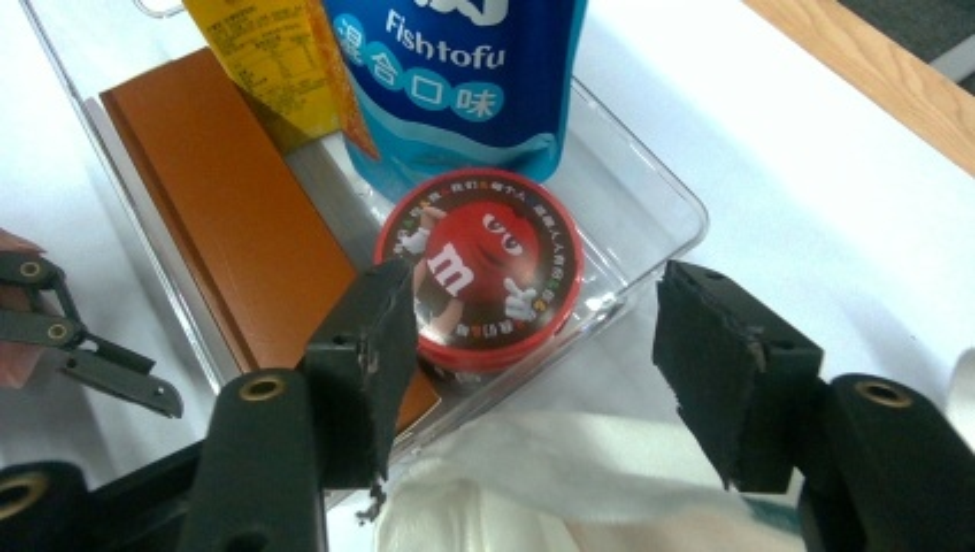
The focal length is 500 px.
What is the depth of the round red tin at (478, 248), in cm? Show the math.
Real size: about 6.4 cm
Edge pixels: (445, 176), (527, 354)
Apparent size = sqrt((527 - 445)^2 + (354 - 176)^2) = 196 px
Depth = focal length * real size / apparent size = 500 * 6.4 / 196 = 16.3 cm
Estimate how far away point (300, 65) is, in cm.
22.3
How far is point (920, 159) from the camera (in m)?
0.26
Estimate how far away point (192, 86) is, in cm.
20.7
